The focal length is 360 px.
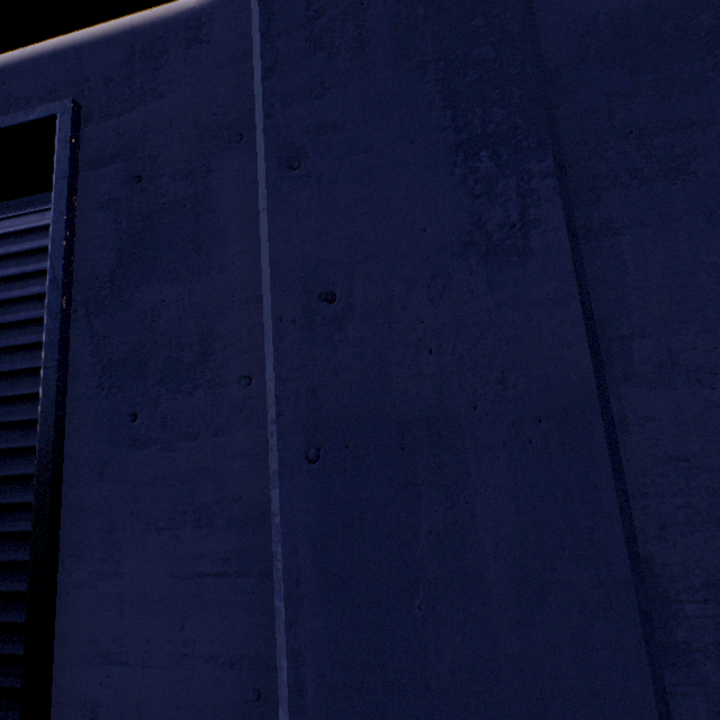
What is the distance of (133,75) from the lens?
66.7 inches

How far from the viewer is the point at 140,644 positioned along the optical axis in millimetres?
1291

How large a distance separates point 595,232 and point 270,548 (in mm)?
1554

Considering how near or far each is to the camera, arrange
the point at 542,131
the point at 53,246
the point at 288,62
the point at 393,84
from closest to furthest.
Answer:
the point at 542,131 < the point at 393,84 < the point at 288,62 < the point at 53,246

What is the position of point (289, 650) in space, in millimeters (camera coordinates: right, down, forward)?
(-195, 805, 996)

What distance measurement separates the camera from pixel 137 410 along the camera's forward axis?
1.43m

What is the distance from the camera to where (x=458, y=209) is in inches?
43.0

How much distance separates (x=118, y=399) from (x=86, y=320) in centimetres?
40

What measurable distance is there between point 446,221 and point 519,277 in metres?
0.28

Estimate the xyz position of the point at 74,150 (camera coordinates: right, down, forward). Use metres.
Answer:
(-1.32, -0.97, 1.66)

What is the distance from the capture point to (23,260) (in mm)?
2031

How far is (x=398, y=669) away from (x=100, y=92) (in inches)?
102

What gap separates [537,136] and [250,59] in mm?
1308

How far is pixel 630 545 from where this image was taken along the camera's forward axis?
35.6 inches

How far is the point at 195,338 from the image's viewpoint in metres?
1.43

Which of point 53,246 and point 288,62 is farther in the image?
point 53,246

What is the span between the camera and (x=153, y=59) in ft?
5.54

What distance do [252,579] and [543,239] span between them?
145cm

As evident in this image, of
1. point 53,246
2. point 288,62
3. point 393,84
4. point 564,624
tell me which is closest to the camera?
point 564,624

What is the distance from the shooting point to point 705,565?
1027mm

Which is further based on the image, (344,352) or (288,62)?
(288,62)

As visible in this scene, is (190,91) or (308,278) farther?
(190,91)

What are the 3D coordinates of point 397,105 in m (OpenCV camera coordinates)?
(0.12, -0.84, 1.18)
